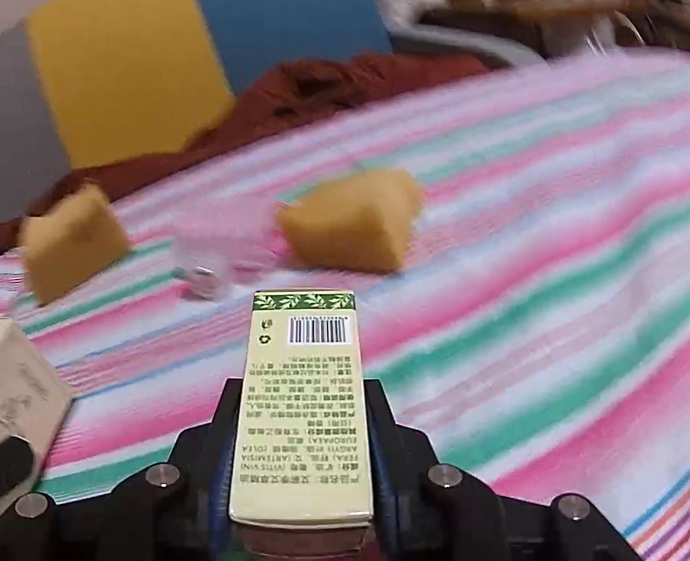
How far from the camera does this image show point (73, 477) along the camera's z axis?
14.5 centimetres

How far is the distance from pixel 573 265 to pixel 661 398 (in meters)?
0.081

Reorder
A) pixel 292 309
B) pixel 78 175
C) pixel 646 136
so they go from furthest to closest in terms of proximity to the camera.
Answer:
pixel 78 175, pixel 646 136, pixel 292 309

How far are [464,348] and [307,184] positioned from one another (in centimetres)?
18.8

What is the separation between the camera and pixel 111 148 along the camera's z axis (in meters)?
0.802

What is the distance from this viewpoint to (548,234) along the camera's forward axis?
20.8 cm

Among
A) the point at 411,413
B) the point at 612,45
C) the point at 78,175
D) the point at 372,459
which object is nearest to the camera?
the point at 372,459

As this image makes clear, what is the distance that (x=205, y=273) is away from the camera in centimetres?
22.3

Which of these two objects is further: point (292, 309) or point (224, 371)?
point (224, 371)

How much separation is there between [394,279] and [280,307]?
0.096m

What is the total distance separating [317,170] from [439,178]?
0.097 metres

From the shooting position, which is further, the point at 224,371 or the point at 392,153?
the point at 392,153

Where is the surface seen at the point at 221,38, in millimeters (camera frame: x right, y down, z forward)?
(-244, -500, 778)

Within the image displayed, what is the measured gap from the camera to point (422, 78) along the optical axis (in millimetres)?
574

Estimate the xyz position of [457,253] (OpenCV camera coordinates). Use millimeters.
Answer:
(57, -13, 215)

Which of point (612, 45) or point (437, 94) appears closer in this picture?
point (437, 94)

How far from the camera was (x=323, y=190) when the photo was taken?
0.756 feet

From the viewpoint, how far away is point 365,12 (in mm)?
843

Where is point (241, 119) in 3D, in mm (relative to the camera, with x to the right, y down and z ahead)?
(-128, -203, 516)

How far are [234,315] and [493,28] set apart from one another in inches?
35.62

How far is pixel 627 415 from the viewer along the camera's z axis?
0.122 meters

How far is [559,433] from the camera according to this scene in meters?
0.126

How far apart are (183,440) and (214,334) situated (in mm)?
118
